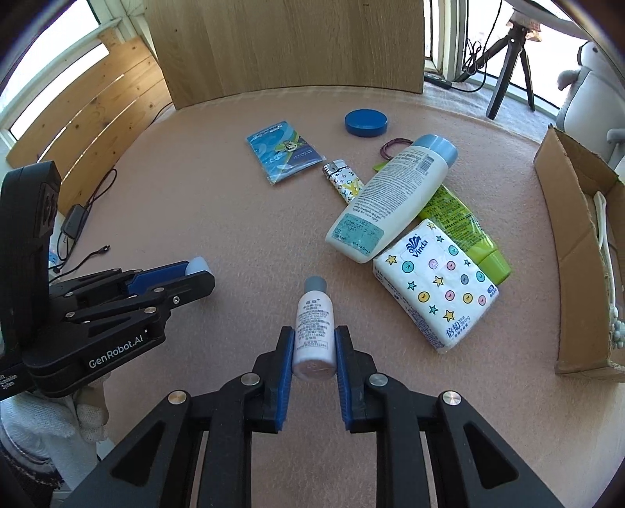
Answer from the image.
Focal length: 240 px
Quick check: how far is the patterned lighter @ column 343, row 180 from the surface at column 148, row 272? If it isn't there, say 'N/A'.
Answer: 17.5 cm
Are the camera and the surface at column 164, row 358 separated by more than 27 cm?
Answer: No
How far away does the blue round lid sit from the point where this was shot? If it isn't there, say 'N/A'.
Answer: 22.9 cm
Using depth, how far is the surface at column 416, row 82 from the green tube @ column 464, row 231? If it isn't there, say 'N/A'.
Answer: 28.0 cm
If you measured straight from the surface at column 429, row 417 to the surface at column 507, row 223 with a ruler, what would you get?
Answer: 19.4 cm
